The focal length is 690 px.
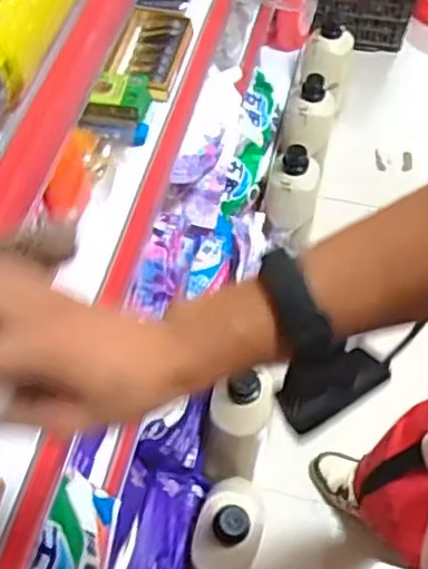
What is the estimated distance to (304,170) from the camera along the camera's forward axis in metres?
1.540

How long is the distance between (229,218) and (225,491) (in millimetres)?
612

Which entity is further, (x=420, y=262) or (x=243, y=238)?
(x=243, y=238)

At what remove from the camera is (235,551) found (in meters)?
1.128

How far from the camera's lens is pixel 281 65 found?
200.9cm

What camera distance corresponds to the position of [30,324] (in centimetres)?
36.2

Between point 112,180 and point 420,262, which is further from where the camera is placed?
point 112,180

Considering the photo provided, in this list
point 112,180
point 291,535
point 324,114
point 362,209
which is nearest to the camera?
point 112,180

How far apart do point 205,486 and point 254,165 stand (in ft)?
2.404

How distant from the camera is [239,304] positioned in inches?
16.14

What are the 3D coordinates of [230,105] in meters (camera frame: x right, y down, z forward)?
(0.028, -0.314, 1.182)

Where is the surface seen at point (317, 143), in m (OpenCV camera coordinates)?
(0.250, -0.344, 1.646)

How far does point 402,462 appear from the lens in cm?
68.8

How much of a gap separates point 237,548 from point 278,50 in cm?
141.6

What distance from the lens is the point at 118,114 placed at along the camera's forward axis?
2.637 feet

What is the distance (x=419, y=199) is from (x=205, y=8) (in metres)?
0.680

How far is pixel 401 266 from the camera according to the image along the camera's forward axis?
1.212 feet

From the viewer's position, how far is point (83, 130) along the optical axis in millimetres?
809

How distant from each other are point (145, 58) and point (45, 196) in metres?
0.330

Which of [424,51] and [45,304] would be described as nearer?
[45,304]

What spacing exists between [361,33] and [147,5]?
1.450 metres

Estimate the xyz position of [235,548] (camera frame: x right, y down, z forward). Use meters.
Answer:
(0.035, 0.421, 1.129)

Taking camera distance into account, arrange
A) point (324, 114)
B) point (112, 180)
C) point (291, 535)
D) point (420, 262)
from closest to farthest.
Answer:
point (420, 262)
point (112, 180)
point (291, 535)
point (324, 114)
